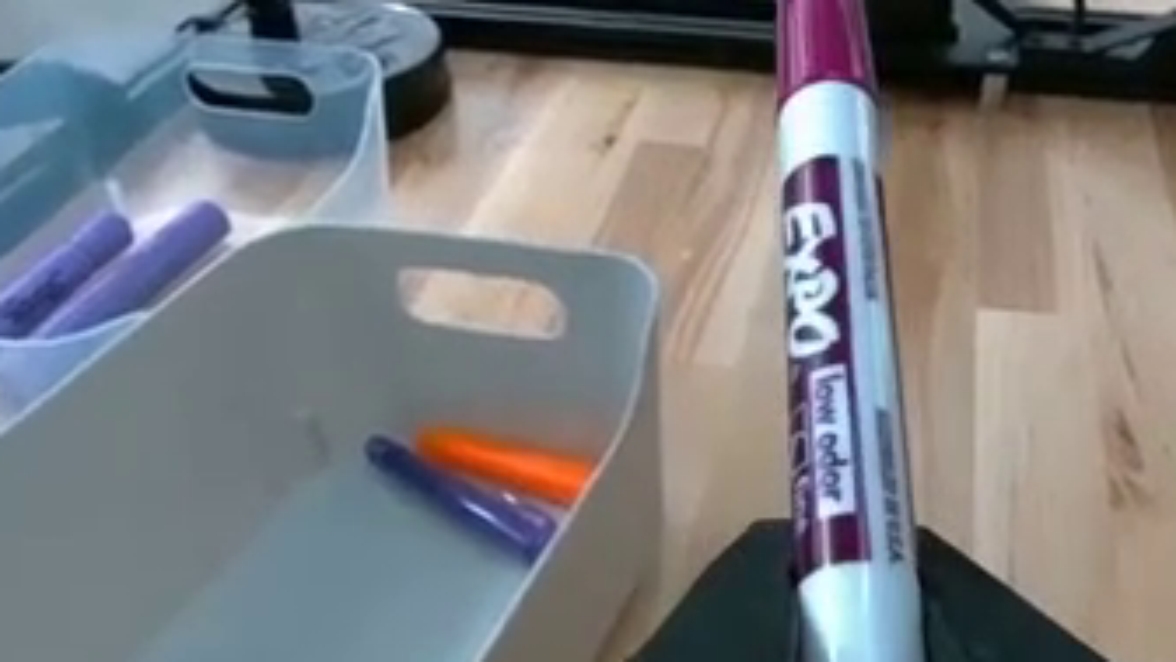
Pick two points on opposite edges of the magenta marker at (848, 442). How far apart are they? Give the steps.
True size ≈ 1.0 cm
Endpoints: (789, 445), (904, 440)
Apparent size = √((904 - 789)² + (445 - 440)²) = 115 px
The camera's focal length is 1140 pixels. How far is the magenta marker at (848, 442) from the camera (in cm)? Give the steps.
Distance = focal length · true size / apparent size = 1140 · 1.0 / 115 = 9.9 cm
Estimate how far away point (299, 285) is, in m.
0.349
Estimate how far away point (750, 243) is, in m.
0.495
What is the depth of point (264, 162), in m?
0.526
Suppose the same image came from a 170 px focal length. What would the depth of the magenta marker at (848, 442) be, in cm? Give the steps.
Distance = focal length · true size / apparent size = 170 · 1.0 / 115 = 1.5 cm
